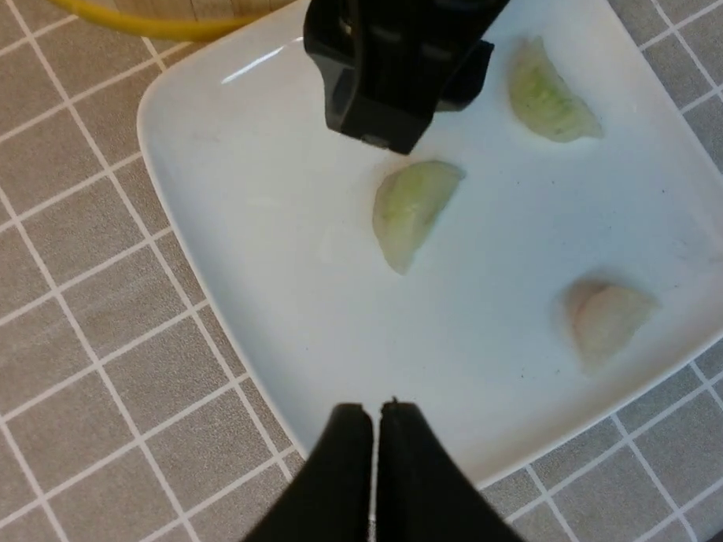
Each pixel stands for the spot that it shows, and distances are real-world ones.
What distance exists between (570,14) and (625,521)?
245 mm

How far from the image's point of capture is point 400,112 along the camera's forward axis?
6.83 inches

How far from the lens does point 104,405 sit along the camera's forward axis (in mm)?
316

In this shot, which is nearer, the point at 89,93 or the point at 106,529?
the point at 106,529

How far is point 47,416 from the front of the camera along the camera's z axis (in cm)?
31.4

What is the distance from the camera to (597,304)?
32.9 cm

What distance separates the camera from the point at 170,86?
0.321 metres

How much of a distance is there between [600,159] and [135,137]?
0.226 metres

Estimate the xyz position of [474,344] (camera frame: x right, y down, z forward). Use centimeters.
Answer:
(5.2, 3.4, 32.9)

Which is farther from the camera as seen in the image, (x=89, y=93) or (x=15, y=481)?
(x=89, y=93)

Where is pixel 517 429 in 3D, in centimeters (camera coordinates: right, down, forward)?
(7.1, 7.2, 32.2)

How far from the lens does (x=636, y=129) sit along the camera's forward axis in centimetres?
35.4

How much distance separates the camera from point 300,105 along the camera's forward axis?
0.343m

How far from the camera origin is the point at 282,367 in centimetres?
31.7

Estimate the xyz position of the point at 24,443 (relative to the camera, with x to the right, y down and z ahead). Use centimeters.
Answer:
(-14.7, 7.5, 31.1)

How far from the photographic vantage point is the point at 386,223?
32.5 centimetres

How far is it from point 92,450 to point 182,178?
127 millimetres

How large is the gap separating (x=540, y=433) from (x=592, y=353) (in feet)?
0.145

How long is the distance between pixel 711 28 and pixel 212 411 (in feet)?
1.045

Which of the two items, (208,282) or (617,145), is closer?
(208,282)

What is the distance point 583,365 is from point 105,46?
0.900ft
